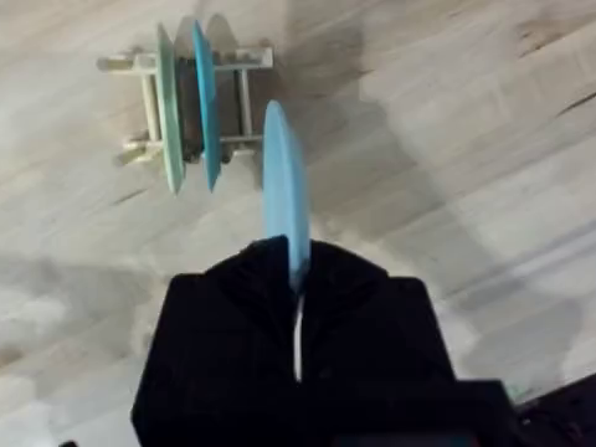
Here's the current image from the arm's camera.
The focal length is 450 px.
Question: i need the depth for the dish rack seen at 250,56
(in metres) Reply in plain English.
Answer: Estimated at 0.354 metres.

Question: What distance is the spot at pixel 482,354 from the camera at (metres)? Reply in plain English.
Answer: It's roughly 0.465 metres from the lens.

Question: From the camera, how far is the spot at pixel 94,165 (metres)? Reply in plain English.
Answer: Roughly 0.387 metres.

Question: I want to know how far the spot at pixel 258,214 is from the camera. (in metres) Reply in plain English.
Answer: The depth is 0.408 metres.

